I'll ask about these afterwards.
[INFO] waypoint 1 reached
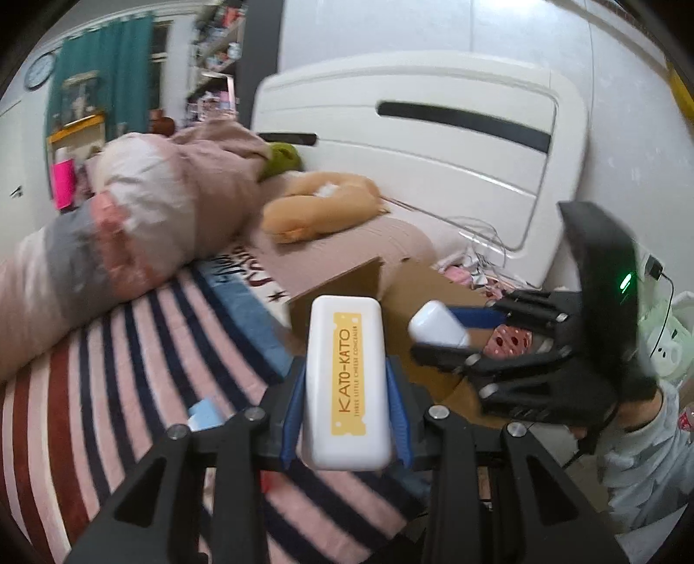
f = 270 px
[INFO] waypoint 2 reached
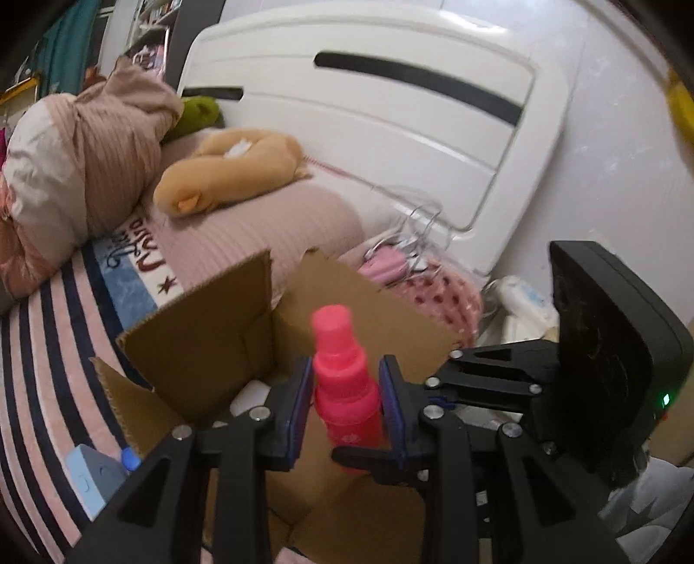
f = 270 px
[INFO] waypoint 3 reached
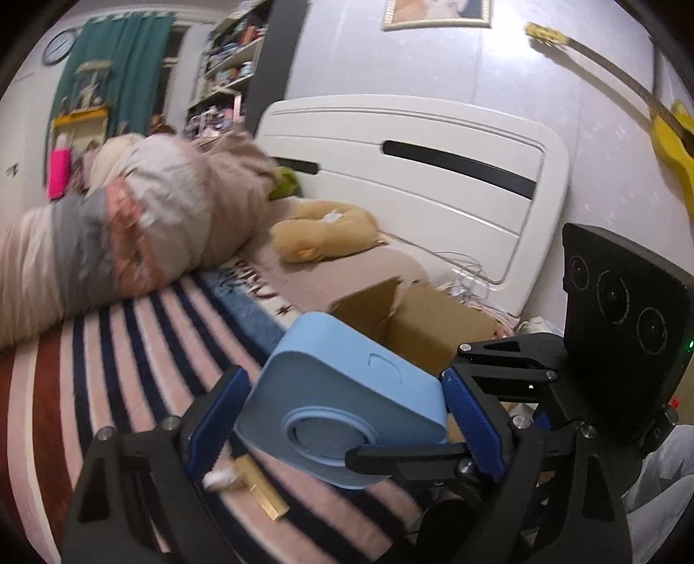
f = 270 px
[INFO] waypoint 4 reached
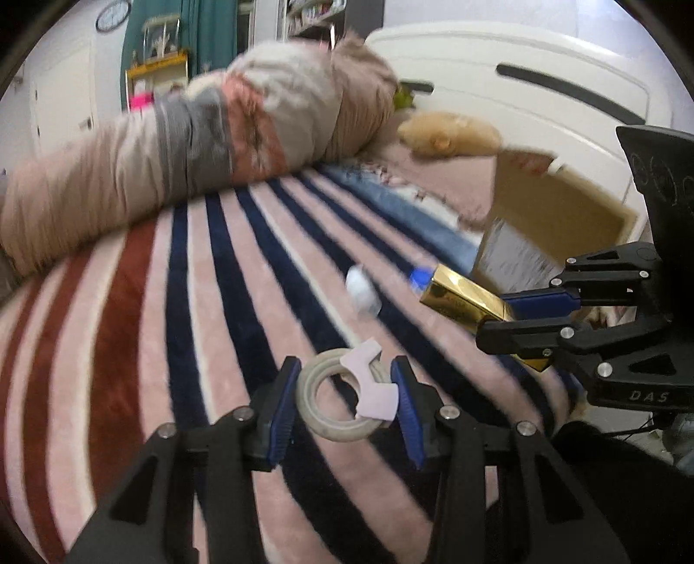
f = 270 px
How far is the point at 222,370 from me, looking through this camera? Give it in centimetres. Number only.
20.5
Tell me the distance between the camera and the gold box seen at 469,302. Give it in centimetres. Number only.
12.9
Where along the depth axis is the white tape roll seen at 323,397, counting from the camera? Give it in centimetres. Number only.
19.6
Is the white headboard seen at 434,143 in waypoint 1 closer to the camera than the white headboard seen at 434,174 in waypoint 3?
yes
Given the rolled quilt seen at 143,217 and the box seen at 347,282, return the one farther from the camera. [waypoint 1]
rolled quilt
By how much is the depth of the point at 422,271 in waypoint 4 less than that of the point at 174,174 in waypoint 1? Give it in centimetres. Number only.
13.4
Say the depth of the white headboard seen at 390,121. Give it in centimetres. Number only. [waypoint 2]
49.8
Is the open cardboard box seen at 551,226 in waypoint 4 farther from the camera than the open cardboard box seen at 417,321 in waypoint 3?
no
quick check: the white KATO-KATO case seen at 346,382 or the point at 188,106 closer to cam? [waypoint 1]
white KATO-KATO case seen at 346,382
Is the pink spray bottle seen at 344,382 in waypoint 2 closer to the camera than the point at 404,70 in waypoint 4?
yes
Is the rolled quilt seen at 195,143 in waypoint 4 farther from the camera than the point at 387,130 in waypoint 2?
no
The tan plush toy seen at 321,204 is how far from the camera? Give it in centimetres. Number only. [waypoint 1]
56.2
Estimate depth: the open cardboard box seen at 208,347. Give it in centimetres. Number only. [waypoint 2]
19.0
